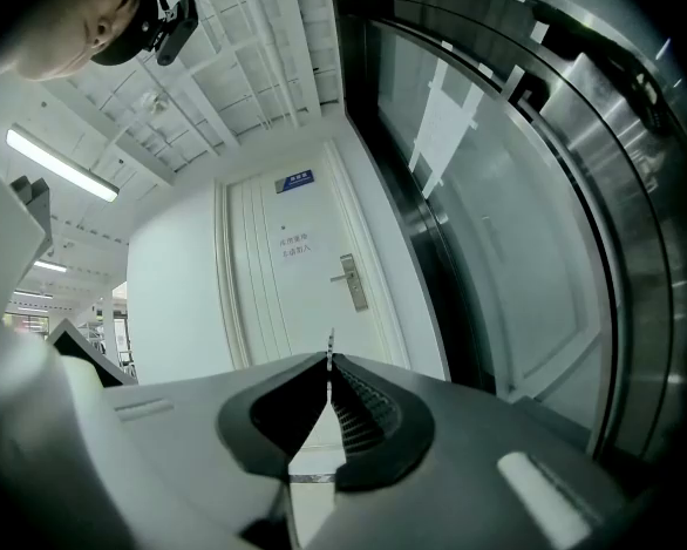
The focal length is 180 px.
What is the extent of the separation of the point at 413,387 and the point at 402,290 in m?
0.95

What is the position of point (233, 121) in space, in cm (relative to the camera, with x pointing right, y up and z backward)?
(-98.5, 138.0, -111.3)

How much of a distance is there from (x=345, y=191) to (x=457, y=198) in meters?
0.67

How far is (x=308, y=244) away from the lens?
3.530ft

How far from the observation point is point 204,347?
99.4cm

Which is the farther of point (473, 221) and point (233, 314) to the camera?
point (233, 314)

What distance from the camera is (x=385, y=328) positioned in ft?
3.06

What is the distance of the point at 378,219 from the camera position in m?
1.03

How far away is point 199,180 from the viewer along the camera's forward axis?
1.23m

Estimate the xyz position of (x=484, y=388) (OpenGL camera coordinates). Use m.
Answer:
(0.730, -0.594, -0.691)

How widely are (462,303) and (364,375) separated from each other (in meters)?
0.92

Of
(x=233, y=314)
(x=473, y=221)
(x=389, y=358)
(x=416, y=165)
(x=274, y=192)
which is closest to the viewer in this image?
(x=473, y=221)

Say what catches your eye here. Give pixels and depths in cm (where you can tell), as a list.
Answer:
- door lock (353, 282): 101.5 cm
- key (330, 344)

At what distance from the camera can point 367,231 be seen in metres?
1.00

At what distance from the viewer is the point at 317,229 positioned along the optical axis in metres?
1.08

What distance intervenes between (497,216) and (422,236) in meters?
0.47

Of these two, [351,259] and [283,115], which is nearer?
[351,259]

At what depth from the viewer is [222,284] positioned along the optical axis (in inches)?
40.96
